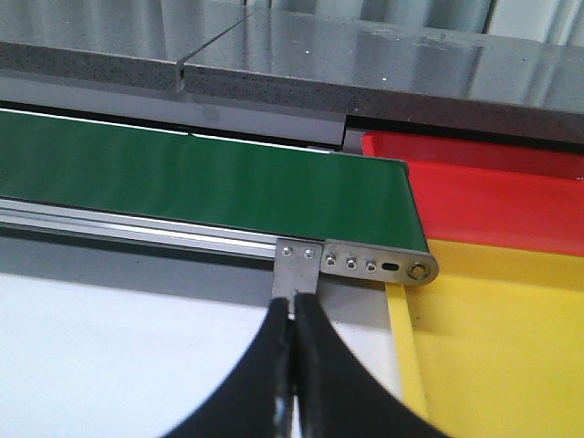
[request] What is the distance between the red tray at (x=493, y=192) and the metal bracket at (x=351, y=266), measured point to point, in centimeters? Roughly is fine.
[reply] It's about 32 cm.
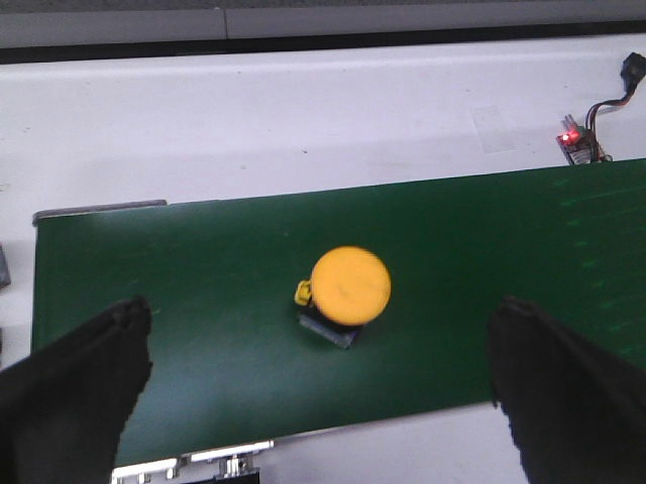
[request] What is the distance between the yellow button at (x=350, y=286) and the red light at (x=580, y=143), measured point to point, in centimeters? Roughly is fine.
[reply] It's about 31 cm.
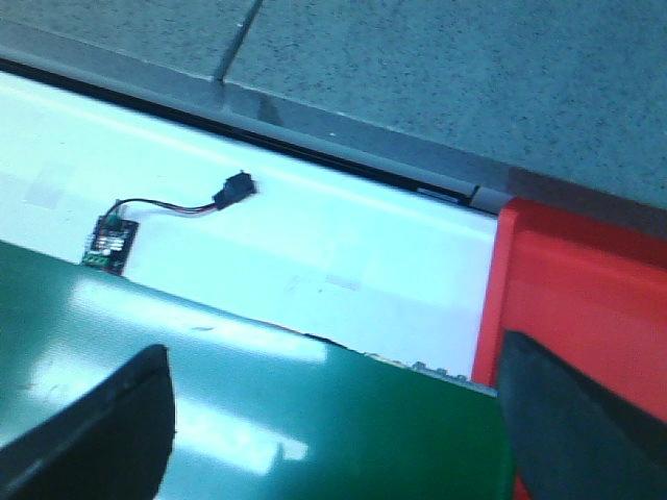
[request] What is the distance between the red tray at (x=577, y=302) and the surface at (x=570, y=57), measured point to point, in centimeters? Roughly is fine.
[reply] It's about 20 cm.
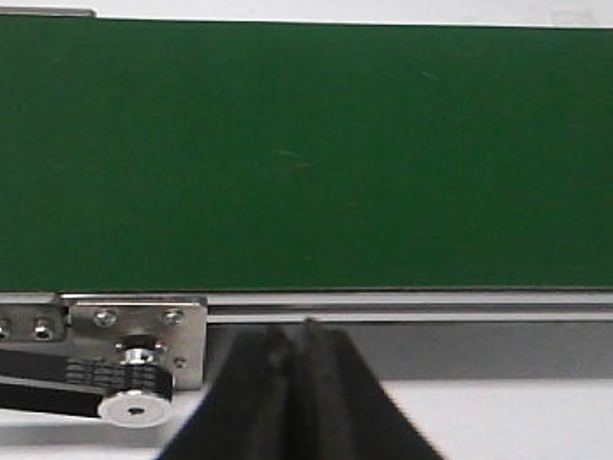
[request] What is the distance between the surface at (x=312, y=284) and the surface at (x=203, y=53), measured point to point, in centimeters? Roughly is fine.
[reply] It's about 13 cm.
